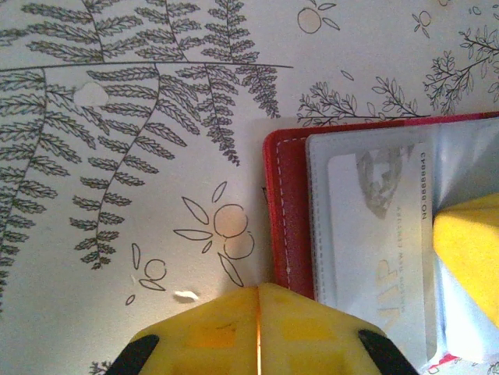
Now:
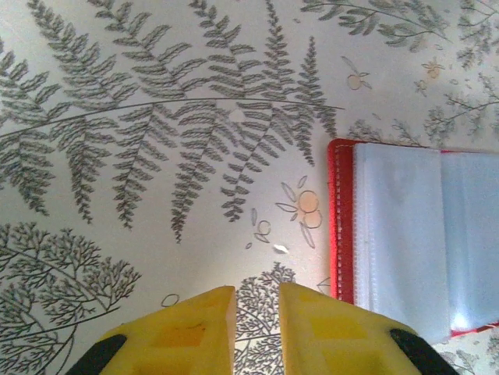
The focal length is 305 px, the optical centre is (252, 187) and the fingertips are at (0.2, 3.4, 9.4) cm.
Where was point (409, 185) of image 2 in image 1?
[394, 184]
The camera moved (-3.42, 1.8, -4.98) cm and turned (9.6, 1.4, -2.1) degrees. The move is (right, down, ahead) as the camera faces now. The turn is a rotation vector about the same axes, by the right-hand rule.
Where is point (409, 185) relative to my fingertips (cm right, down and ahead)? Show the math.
Match in image 1: (394, 184)
Lens distortion: small
With the camera's turn undone = (394, 184) rotated by (-9.6, -1.4, 2.1) degrees = (386, 240)
Parallax in y = 240 − 185 = 55 px
Pixels from centre = 240 − 187 = 53 px
Depth = (focal length × move down − pixels from centre × move ahead) ÷ parallax = (305 × 1.8 − 53 × (-4.98)) ÷ 55 = (549 − (-263.94)) ÷ 55 = 812.94 ÷ 55 = 14.8 cm
Right of the camera = (x − centre x) × depth ÷ focal length = (409 − 252) × 14.8 ÷ 305 = 7.6 cm
Down from the camera = (y − centre y) × depth ÷ focal length = (185 − 187) × 14.8 ÷ 305 = -0.1 cm
From the fingertips = (right, down, depth) − fingertips = (7.6, -0.1, 14.8) − (0.2, 3.4, 9.4) = (7.4, -3.5, 5.4) cm
Is that point where the fingertips would close? no
